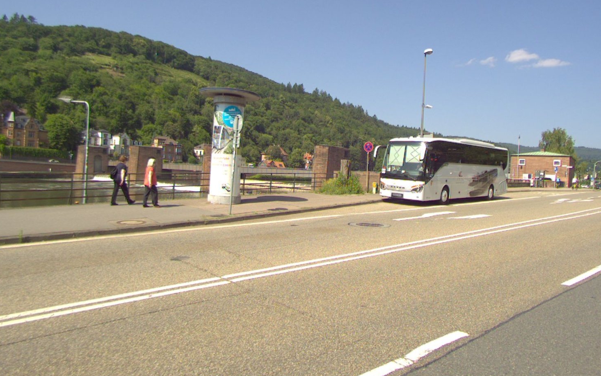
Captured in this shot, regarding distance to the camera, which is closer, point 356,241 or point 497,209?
point 356,241

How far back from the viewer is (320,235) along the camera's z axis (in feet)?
32.8

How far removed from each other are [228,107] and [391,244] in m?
9.26

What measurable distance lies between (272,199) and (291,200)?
0.90m

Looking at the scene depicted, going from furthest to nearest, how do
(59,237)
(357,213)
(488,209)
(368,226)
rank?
(488,209)
(357,213)
(368,226)
(59,237)

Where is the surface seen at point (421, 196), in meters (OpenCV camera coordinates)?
(6.09, 0.42, 20.29)

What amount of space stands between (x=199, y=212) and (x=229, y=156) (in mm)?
3847

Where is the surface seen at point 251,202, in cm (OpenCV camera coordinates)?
(-197, 54, 1624)

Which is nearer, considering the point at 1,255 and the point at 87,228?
the point at 1,255

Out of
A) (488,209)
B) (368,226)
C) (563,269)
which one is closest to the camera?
(563,269)

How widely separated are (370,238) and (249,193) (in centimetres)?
1078

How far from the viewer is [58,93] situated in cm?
1533

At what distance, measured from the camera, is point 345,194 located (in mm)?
21399

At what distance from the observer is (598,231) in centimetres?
1153

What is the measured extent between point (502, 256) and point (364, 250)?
2.57 m

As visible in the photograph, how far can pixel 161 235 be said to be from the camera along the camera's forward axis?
9.53 metres

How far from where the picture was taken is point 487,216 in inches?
589

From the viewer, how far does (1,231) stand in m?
8.82

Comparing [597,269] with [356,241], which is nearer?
[597,269]

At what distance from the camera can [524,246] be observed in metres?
8.96

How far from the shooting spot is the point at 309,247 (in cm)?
837

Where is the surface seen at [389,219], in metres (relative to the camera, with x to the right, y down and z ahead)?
(2.92, 0.99, 13.33)

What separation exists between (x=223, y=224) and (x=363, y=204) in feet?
29.3
